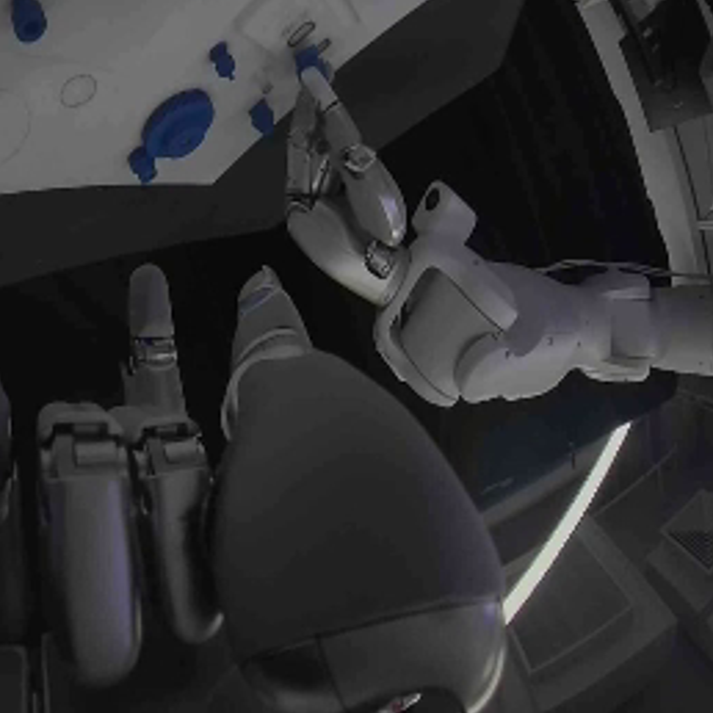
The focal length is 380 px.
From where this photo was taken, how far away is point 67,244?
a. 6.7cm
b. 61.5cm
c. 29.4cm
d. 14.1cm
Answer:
c
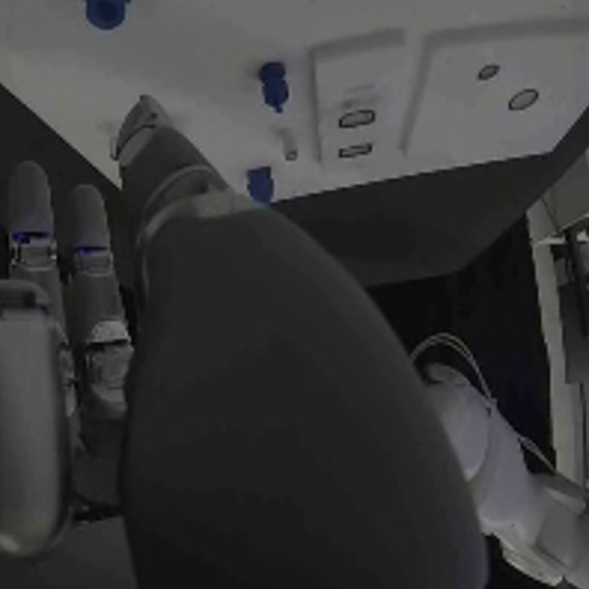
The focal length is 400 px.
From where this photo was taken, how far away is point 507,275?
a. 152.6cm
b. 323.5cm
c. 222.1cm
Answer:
a
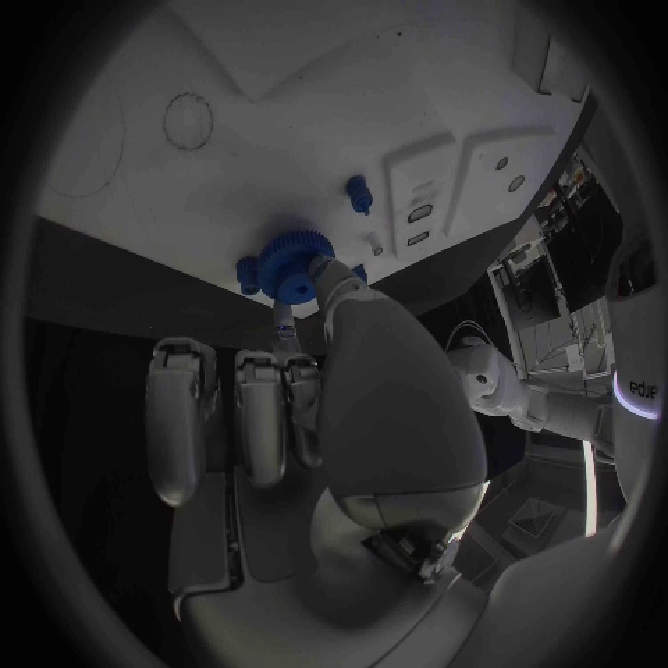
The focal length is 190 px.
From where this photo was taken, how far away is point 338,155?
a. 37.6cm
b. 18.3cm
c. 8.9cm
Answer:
c
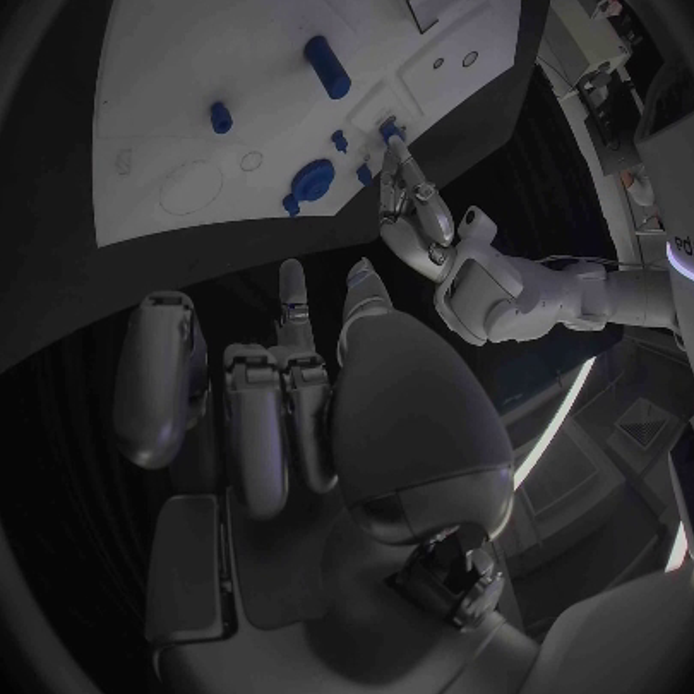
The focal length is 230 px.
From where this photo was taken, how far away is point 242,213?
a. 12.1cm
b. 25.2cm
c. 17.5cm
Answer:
b
